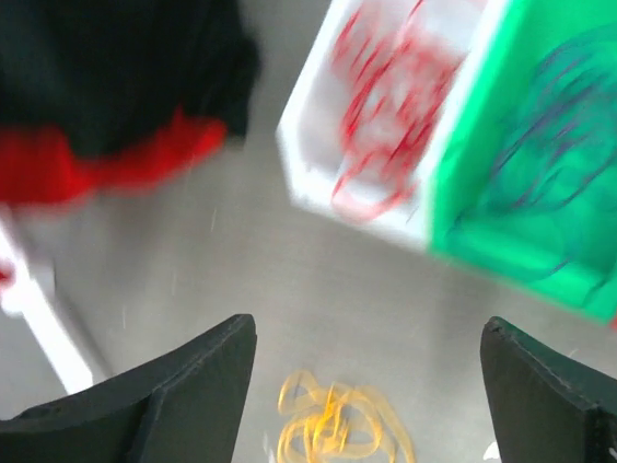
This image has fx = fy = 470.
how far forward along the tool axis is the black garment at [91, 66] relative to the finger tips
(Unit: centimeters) 23.2 centimeters
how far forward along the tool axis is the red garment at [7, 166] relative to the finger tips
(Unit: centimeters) 26.5 centimeters
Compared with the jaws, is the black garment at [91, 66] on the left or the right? left
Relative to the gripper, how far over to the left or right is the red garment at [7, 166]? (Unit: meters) left: 0.331 meters
